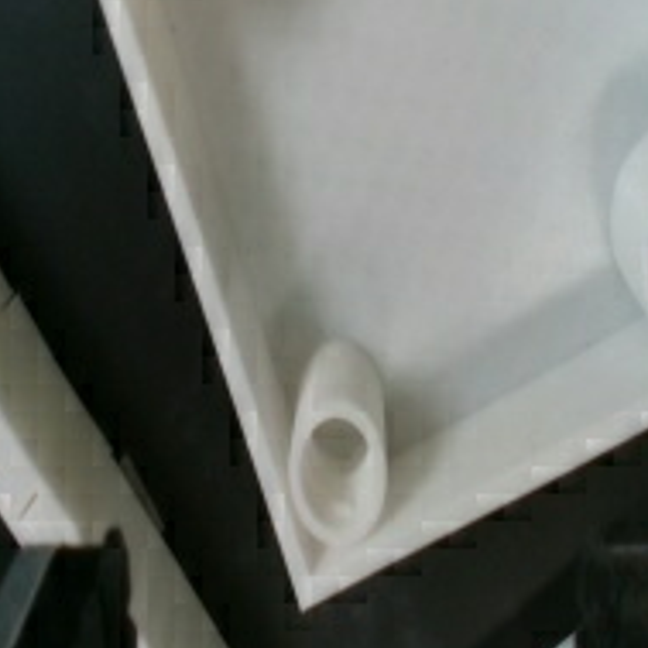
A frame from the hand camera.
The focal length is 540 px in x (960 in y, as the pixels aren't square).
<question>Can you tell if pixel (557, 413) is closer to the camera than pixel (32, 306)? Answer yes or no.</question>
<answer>yes</answer>
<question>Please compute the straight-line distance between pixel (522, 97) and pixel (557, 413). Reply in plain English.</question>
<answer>It comes to 5.3 cm.</answer>
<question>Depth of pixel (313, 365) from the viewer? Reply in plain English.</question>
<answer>It's about 17.4 cm away.</answer>
